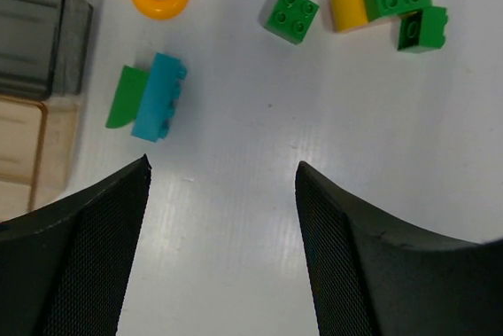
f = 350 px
**Estimate, in the real 3D scene, the distance from the teal brick at (x=158, y=96) to the smoky grey box at (x=10, y=23). Use cm.**
13.5 cm.

**Find the real distance, not the image one, between the green wedge at (x=127, y=96) and the green four-stud brick at (x=290, y=14). Use cm.**
13.8 cm.

